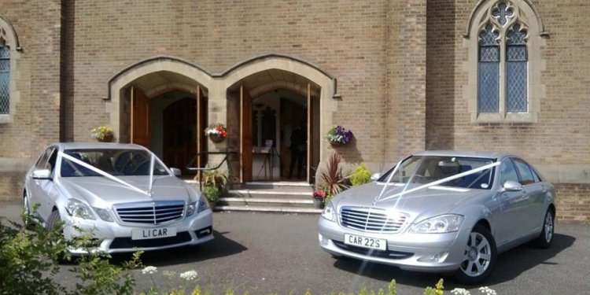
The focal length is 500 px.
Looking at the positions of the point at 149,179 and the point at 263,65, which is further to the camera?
the point at 263,65

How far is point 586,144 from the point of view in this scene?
419 inches

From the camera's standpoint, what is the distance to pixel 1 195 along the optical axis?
1217cm

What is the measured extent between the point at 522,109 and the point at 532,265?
543 centimetres

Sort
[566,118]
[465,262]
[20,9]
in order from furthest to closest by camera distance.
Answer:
[20,9] > [566,118] > [465,262]

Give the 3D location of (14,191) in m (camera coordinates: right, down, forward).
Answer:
(-6.73, 1.06, 12.11)

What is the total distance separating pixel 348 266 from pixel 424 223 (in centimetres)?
133

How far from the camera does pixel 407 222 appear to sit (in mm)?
5363

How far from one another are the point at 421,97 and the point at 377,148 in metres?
1.46

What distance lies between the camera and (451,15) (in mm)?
11109

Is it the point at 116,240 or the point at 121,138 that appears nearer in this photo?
the point at 116,240

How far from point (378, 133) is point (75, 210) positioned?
22.5 feet

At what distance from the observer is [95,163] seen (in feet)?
24.9

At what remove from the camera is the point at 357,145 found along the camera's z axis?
11211 mm

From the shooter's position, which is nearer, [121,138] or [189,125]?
[121,138]

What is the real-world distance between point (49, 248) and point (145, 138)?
33.6ft

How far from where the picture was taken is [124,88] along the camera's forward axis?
12.1 m

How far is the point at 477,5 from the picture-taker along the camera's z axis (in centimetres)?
1100

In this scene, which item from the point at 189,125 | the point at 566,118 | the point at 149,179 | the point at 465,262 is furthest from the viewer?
the point at 189,125

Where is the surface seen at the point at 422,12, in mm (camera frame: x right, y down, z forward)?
(2706, -2848, 10680)

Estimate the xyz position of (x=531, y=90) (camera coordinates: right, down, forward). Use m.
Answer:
(5.08, -1.24, 10.85)

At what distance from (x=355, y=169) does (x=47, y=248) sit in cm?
842

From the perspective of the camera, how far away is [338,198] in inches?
245
